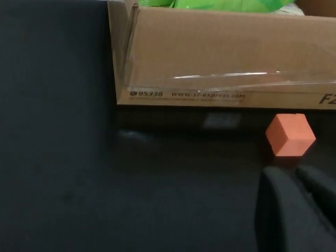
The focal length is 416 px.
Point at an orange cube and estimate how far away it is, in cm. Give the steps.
Position in the image: (290, 135)
Edges: (290, 114), (290, 156)
Span in pixels = 156 - 114 = 42 px
Actual span: about 5.2 cm
Depth = focal length * actual span / span in pixels = 416 * 5.2 / 42 = 51.5 cm
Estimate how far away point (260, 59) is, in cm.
47.0
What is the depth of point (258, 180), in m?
0.475
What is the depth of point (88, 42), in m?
0.594
